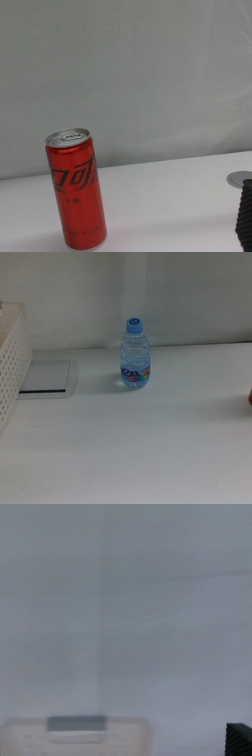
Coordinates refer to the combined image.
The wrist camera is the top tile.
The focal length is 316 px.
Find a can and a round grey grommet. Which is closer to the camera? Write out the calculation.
Can: at (76, 189), depth ~ 36.0 cm
Round grey grommet: at (243, 179), depth ~ 50.0 cm
Comparison: 36.0 < 50.0
Answer: can
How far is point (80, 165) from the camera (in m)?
0.35
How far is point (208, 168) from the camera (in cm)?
55.4
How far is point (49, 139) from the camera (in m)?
0.37
